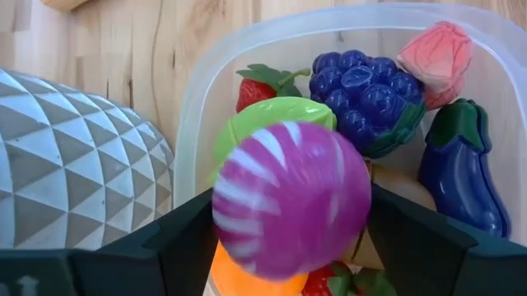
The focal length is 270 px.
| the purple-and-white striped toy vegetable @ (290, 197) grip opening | 5.2 cm |
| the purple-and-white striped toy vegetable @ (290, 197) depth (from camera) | 7.6 cm |
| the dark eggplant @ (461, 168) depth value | 12.2 cm |
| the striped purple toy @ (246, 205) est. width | 5.1 cm |
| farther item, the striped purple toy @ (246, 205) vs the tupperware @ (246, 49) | The tupperware |
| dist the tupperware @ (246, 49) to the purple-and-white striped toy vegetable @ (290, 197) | 13.6 cm |
